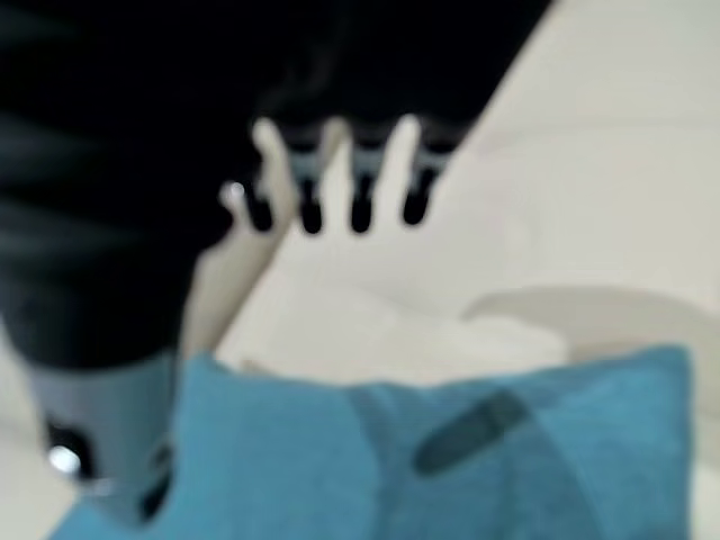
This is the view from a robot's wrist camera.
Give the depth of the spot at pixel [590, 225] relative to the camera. 34.1cm.
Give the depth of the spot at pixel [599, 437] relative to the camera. 20.6cm.
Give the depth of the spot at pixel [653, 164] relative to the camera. 33.7cm.
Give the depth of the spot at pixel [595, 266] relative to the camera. 32.4cm.
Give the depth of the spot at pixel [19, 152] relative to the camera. 4.5cm.
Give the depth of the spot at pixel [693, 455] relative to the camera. 22.6cm.
